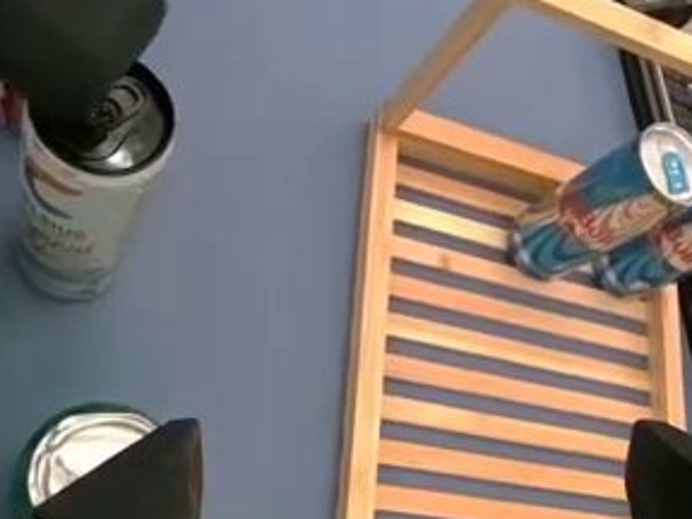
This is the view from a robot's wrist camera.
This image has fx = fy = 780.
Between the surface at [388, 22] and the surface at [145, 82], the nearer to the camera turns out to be the surface at [145, 82].
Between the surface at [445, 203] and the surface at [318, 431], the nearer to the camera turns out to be the surface at [318, 431].
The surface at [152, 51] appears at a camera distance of 0.503 m.
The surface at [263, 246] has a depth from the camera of 0.483 m.
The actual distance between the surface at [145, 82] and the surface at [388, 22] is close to 0.322 m.
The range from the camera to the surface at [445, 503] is 0.459 m.
